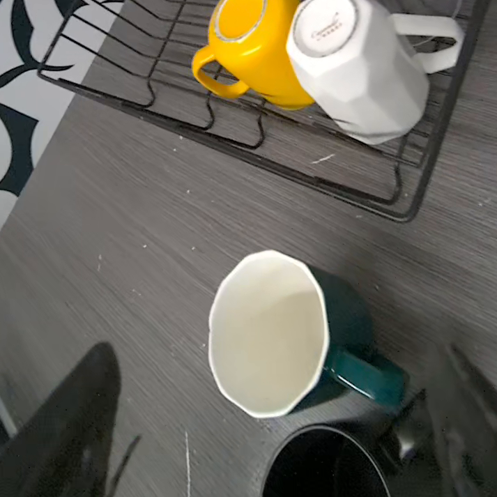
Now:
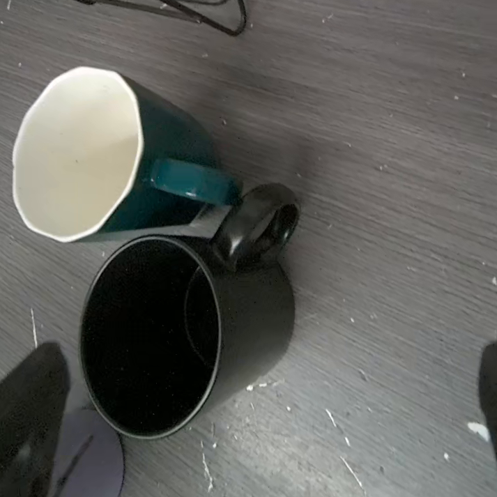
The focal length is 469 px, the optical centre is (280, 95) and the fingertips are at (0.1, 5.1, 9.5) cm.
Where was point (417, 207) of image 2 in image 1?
out of view
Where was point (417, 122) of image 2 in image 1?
out of view
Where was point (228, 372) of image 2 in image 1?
out of view
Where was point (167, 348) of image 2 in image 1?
out of view
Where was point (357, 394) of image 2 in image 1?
out of view
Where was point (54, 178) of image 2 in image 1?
[247, 349]
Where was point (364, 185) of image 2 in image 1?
out of view
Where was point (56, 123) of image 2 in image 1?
[251, 302]
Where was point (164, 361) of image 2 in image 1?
out of view
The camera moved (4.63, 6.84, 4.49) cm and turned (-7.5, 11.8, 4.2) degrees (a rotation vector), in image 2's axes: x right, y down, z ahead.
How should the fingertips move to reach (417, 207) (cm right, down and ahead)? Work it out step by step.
Match in image 1: out of view, so can't triangulate
Estimated depth: about 27.9 cm
Right of the camera: about 8.1 cm
Down from the camera: about 6.2 cm
Offset = (right, down, depth) - fingertips = (8.1, 6.2, 27.9) - (0.1, 5.1, 9.5) = (8.0, 1.1, 18.4) cm
Between the fingers? no
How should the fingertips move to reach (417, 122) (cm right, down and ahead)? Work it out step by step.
Match in image 1: out of view, so can't triangulate
Estimated depth: about 29.2 cm
Right of the camera: about 8.5 cm
Down from the camera: about 1.5 cm
Offset = (right, down, depth) - fingertips = (8.5, 1.5, 29.2) - (0.1, 5.1, 9.5) = (8.4, -3.6, 19.7) cm
Between the fingers? no
